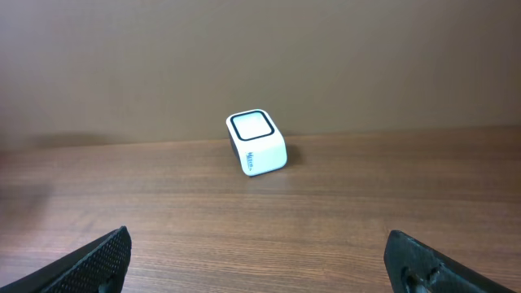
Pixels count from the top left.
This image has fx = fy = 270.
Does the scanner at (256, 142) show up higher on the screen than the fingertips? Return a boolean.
True
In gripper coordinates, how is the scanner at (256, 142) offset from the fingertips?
0.006m to the left; 0.125m down; 0.372m forward
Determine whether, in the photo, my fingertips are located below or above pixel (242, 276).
Above
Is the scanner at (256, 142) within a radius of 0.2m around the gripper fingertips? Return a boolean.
False
